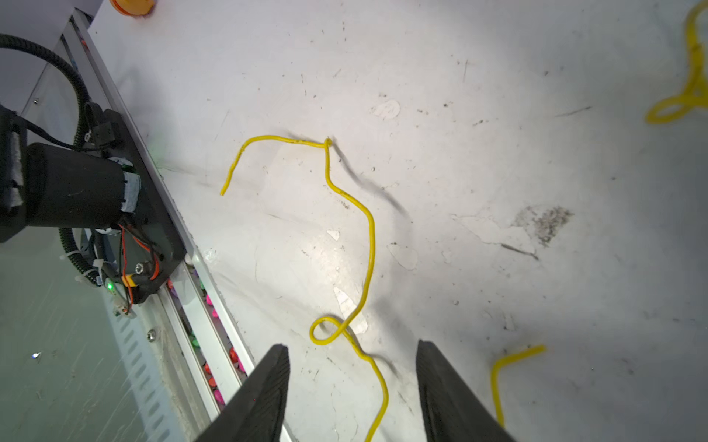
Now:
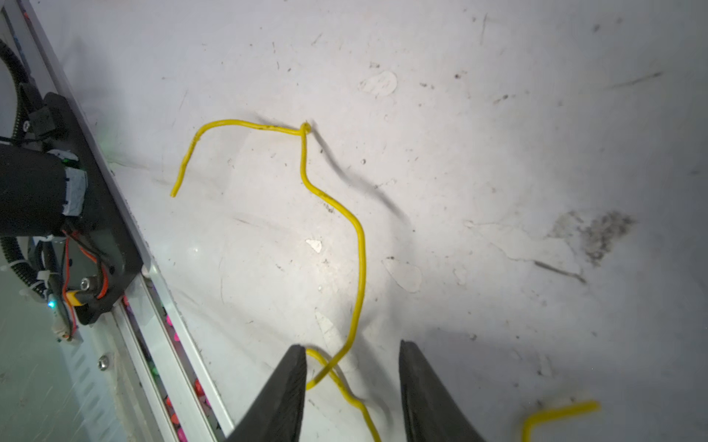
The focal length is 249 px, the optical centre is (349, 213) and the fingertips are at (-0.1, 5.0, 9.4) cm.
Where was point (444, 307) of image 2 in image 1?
[434, 280]
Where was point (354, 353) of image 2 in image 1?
[364, 319]
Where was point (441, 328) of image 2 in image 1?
[432, 296]
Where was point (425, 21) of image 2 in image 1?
[421, 62]
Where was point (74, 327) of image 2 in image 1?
[129, 304]
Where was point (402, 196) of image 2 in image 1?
[403, 195]
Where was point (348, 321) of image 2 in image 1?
[359, 294]
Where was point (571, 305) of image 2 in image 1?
[528, 276]
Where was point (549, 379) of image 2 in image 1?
[512, 332]
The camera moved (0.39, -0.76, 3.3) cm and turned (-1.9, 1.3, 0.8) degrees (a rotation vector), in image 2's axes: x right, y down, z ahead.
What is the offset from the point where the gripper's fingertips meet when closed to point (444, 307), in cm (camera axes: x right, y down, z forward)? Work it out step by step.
In image 1: (434, 280)
Lens distortion: small
Without the rotation = (434, 280) rotated by (1.9, -1.3, -0.8) degrees = (428, 270)
Parallax in y = 270 - 307 = -37 px
Pixels from centre = 270 - 213 = 57 px
Depth = (focal length * move down - pixels from centre * move ahead) / parallax = (249 * (-0.76) - 57 * 3.3) / (-37) = (-189.24 - 188.1) / (-37) = -377.34 / (-37) = 10.2 cm
Right of the camera ~ 3.9 cm
Down from the camera ~ 3.6 cm
From the fingertips = (right, down, depth) - fingertips = (3.9, 3.6, 10.2) - (-0.1, 5.0, 9.4) = (4.0, -1.4, 0.8) cm
Between the fingers? maybe
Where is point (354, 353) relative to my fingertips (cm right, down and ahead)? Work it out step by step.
In image 1: (364, 319)
Lens distortion: small
Without the rotation = (364, 319) rotated by (1.9, -1.3, -0.8) degrees = (360, 309)
Parallax in y = 309 - 353 = -44 px
Pixels from centre = 309 - 213 = 96 px
Depth = (focal length * move down - pixels from centre * move ahead) / parallax = (249 * (-0.76) - 96 * 3.3) / (-44) = (-189.24 - 316.8) / (-44) = -506.04 / (-44) = 11.5 cm
Right of the camera ~ 0.2 cm
Down from the camera ~ 6.1 cm
From the fingertips = (right, down, depth) - fingertips = (0.2, 6.1, 11.5) - (-0.1, 5.0, 9.4) = (0.3, 1.1, 2.1) cm
Between the fingers? no
